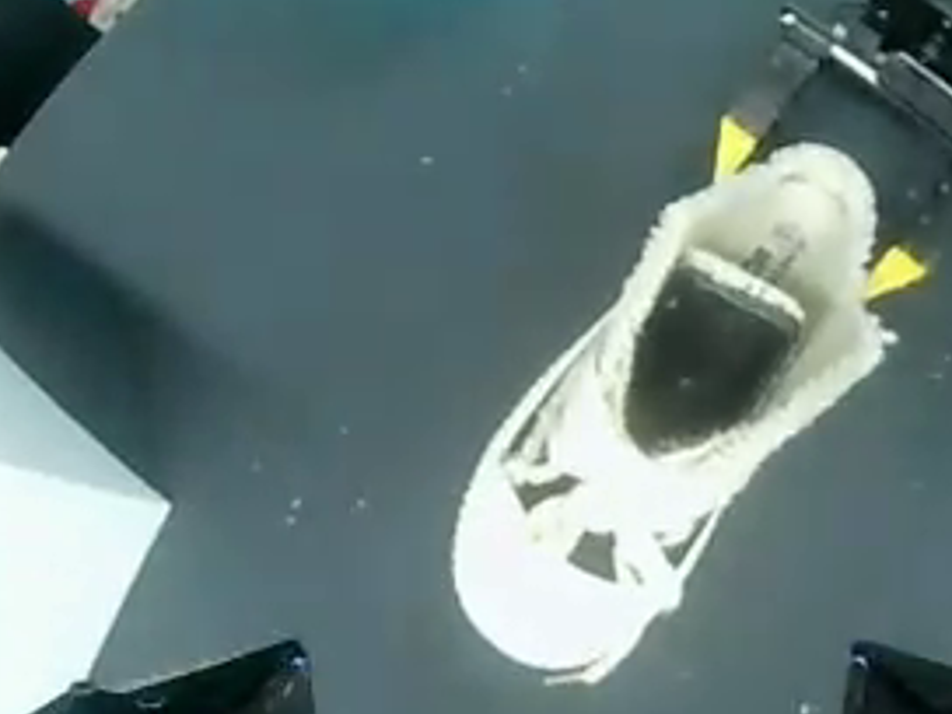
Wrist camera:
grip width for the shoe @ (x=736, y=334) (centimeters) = 7.6
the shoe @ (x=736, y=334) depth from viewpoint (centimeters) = 26.2
